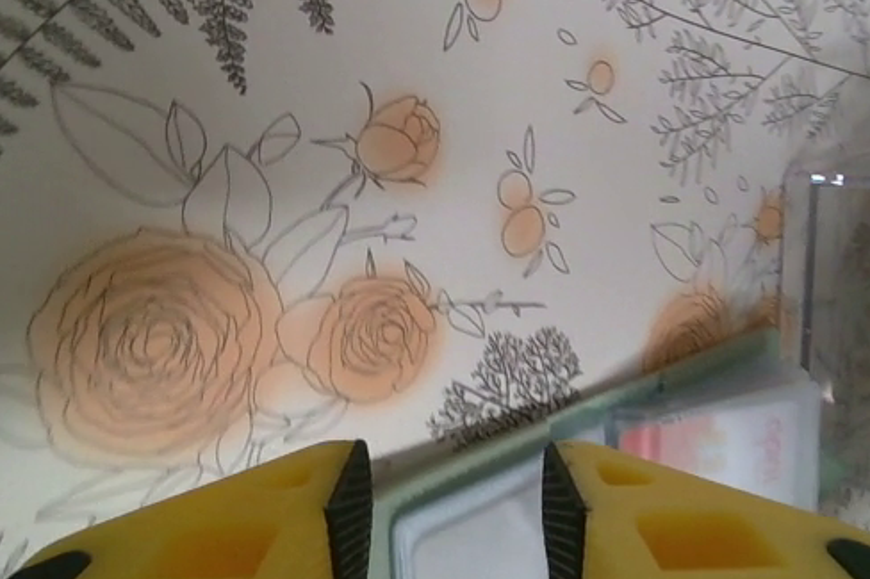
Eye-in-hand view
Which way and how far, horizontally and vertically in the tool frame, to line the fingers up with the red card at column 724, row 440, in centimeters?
right: 7.1 cm, down: 6.0 cm
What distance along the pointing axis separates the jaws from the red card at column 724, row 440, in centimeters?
6.9 cm
